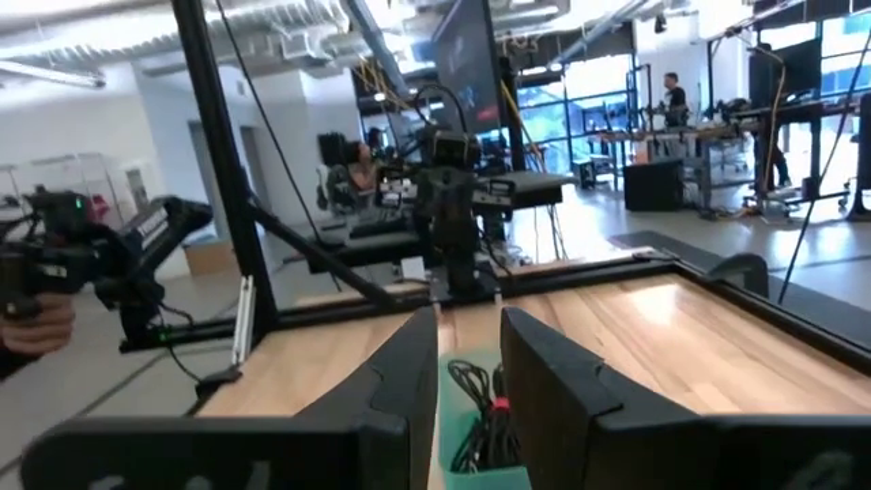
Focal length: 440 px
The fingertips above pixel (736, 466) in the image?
Yes.
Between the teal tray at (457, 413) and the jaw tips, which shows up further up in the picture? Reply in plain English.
The jaw tips are further up in the picture.
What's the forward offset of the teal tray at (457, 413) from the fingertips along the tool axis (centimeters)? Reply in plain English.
Along the gripper's pointing direction, the teal tray at (457, 413) lies ahead of the fingertips by 21.3 cm.
